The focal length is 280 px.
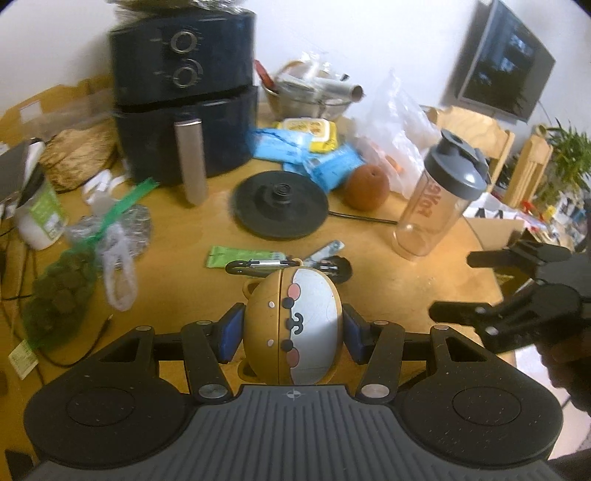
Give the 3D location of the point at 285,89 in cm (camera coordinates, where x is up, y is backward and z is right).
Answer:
(31.2, -48.3, -1.4)

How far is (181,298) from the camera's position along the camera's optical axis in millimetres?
327

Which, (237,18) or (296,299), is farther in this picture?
(237,18)

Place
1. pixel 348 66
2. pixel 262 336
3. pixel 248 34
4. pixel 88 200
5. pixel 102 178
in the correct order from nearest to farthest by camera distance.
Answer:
pixel 262 336
pixel 248 34
pixel 88 200
pixel 102 178
pixel 348 66

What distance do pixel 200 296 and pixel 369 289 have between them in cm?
22.8

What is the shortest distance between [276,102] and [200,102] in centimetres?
23.4

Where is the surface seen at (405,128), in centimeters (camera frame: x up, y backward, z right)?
(22.4, -45.6, 21.3)

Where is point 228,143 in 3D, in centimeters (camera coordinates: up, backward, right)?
(16.9, -42.0, -10.6)

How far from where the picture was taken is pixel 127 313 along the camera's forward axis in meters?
0.301

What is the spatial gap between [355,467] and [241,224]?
1.286 ft

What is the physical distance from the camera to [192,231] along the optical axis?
0.392 m

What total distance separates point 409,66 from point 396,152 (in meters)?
0.696

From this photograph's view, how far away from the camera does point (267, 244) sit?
1.301 ft

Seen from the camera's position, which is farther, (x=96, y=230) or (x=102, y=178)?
(x=102, y=178)

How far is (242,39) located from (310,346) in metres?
0.422

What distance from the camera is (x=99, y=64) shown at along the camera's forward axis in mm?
456

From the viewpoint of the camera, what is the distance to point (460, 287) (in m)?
0.395

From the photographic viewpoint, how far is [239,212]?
406mm

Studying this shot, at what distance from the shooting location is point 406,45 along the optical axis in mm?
740

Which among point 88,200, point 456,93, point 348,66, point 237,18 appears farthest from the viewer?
point 456,93

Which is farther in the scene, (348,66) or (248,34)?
(348,66)

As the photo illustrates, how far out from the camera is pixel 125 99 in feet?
1.052

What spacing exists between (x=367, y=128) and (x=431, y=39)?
736 mm
